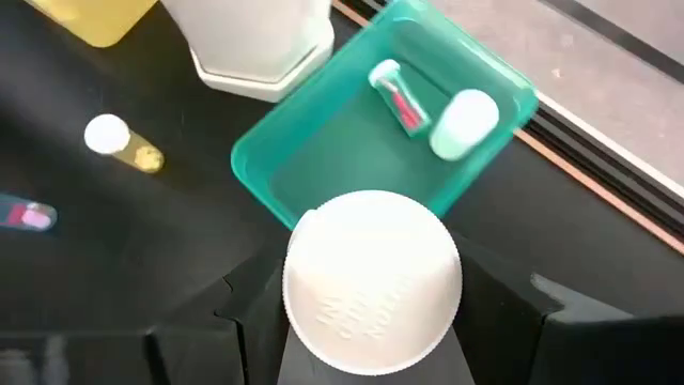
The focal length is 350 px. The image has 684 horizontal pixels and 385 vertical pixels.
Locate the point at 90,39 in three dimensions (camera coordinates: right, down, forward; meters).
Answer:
(-0.216, -0.131, 0.299)

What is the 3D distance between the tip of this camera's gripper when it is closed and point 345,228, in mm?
26

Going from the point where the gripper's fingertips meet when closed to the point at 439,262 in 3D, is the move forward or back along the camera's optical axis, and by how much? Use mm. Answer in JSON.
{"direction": "back", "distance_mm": 26}

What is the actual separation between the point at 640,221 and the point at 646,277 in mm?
43

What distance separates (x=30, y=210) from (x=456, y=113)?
0.32 metres

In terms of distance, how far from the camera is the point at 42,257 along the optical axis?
10.62 inches

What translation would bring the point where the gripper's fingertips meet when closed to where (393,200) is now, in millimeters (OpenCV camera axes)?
(3, -16, -21)

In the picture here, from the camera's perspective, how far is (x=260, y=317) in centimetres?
6.8

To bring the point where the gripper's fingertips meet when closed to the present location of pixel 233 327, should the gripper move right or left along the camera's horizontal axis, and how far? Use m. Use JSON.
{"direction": "left", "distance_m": 0.028}

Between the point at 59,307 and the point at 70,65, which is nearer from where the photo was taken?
the point at 59,307

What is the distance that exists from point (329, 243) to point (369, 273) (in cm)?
1.2

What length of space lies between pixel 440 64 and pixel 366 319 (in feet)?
0.83

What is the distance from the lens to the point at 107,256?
0.27 metres

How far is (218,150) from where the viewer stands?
0.954 ft

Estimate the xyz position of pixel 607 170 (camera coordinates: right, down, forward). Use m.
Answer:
(0.212, -0.015, 0.272)

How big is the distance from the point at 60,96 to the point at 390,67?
0.942ft

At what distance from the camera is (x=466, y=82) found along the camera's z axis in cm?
27.8

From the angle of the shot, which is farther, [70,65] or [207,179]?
[70,65]

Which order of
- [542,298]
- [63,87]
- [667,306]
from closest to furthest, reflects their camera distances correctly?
[542,298] → [667,306] → [63,87]

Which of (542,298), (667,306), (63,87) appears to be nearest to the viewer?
(542,298)

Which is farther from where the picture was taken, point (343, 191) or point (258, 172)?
point (343, 191)

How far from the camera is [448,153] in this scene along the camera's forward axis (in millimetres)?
275

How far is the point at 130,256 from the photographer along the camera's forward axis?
27.0 cm

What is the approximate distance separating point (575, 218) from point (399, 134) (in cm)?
15.6

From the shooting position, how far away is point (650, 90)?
105.8 centimetres

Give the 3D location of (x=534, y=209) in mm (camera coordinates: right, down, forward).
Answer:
(157, 15, 279)

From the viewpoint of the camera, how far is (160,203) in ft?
0.92
